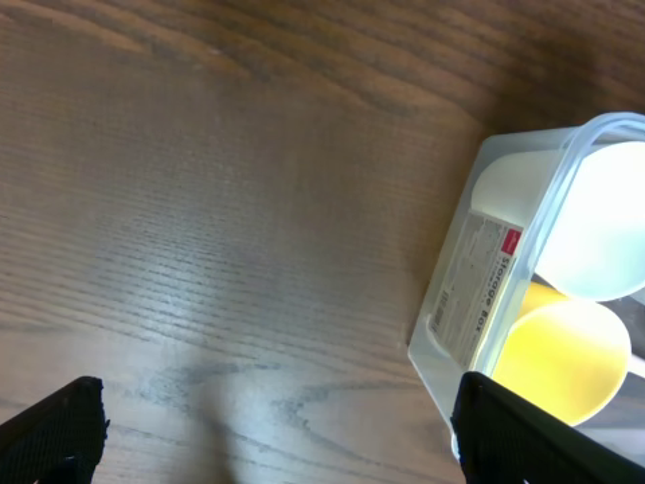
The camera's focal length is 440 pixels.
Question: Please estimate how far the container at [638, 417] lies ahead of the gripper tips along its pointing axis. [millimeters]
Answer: Roughly 178 mm

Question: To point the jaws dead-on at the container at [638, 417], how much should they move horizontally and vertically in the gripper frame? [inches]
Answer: Right by 11.6 in / down by 8.0 in

